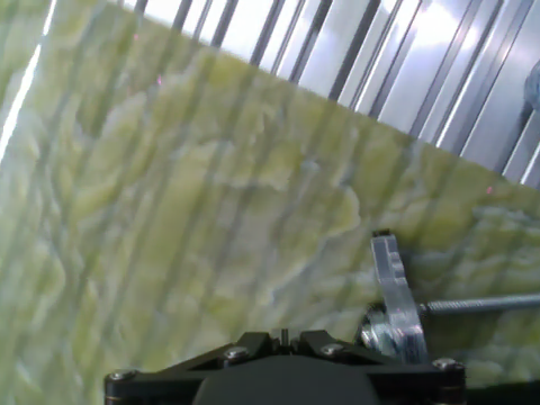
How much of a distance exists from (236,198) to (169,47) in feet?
0.51

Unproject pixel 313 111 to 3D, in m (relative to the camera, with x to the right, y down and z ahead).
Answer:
(0.040, -0.083, 0.465)

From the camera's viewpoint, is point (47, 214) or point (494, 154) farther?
point (47, 214)

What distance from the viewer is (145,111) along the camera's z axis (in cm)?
49.0

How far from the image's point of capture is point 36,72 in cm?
50.4

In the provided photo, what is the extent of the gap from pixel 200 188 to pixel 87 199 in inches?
4.52

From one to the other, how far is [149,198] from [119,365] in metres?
0.17

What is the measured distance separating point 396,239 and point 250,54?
217 mm

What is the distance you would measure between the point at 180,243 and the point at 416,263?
0.23 meters

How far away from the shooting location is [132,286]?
0.51m

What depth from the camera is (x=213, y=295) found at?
0.50m

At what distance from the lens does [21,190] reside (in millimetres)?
520

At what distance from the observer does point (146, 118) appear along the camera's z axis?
1.612 ft

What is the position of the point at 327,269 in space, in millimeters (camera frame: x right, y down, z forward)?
(55, 63, 477)

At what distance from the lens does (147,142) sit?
19.43 inches

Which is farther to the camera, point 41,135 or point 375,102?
point 41,135

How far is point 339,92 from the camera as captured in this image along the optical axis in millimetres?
461

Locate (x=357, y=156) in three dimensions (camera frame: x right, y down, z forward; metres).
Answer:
(0.080, -0.042, 0.463)

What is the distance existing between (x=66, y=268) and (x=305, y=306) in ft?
0.79

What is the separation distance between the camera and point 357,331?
0.47m
